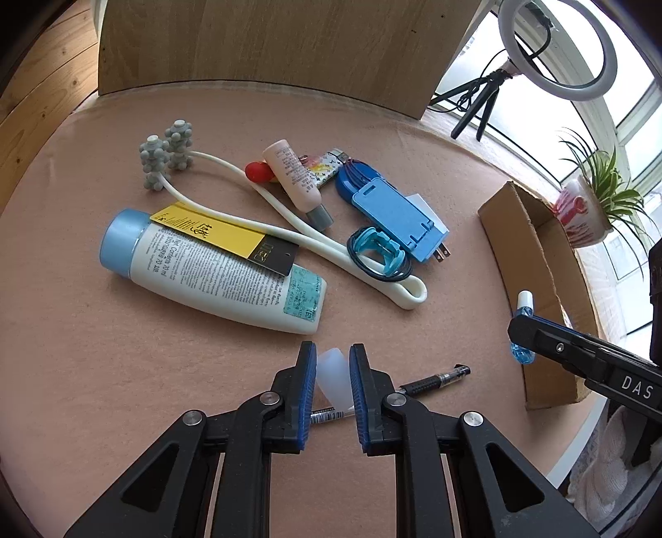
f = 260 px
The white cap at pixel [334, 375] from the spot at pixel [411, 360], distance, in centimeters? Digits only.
6.6
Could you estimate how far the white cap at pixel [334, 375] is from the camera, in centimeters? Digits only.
13.0
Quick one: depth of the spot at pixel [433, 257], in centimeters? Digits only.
21.7
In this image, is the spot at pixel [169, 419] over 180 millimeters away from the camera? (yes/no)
no
